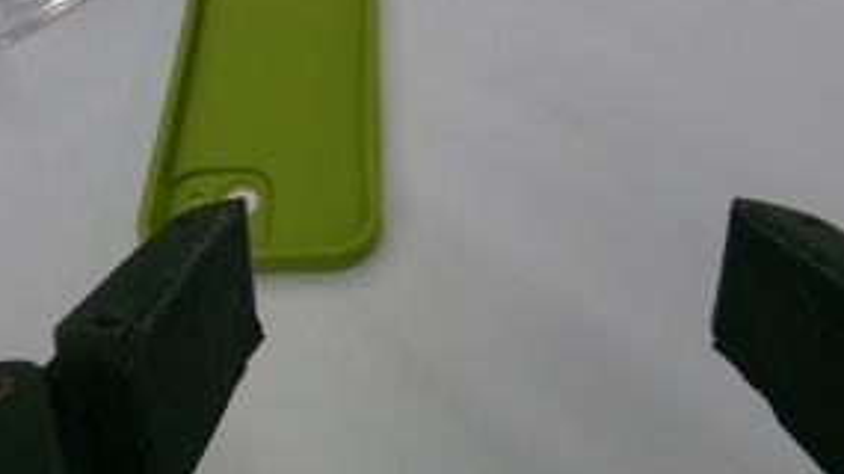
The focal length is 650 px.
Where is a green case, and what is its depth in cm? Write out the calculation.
Position in the image: (265, 140)
Endpoints: (167, 105), (377, 105)
Size in the image = 377 - 167 = 210 px
Real size ≈ 7.7 cm
Distance from the camera = focal length · real size / size in the image = 650 · 7.7 / 210 = 23.8 cm
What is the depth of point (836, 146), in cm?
23.3
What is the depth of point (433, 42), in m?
0.26
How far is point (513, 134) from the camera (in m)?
0.24
